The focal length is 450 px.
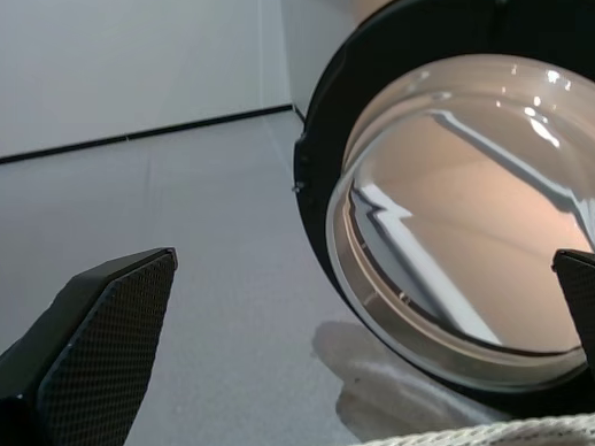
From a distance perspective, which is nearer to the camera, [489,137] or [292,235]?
[489,137]

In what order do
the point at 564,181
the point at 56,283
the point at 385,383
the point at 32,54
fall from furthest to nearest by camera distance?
the point at 32,54
the point at 56,283
the point at 385,383
the point at 564,181

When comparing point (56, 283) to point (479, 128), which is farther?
point (56, 283)

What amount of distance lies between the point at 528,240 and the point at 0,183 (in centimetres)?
162.8

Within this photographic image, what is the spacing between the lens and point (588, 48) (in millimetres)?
268

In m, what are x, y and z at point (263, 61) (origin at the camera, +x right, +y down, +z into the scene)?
(-0.128, -0.615, 1.717)

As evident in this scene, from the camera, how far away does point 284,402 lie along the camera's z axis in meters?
0.71

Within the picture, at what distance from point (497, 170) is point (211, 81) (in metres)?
1.55

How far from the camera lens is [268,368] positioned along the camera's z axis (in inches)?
30.16

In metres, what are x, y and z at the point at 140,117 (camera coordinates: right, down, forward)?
(-0.591, -0.397, 1.721)

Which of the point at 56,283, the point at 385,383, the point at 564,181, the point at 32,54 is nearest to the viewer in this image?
the point at 564,181

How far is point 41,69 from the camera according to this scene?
1.54 metres

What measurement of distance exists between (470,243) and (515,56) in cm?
14.0

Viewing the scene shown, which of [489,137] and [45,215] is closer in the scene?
[489,137]

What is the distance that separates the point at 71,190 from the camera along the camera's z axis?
139.9 cm

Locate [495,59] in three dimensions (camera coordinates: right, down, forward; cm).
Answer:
(13.6, -11.2, 30.2)

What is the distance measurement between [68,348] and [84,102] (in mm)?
1789

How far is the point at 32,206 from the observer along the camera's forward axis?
1.33 metres

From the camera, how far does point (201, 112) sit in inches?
69.65

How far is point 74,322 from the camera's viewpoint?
7.4 centimetres

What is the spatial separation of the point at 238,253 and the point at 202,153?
61.0cm

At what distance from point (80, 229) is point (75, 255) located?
0.12 metres

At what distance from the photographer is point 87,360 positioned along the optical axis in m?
0.07
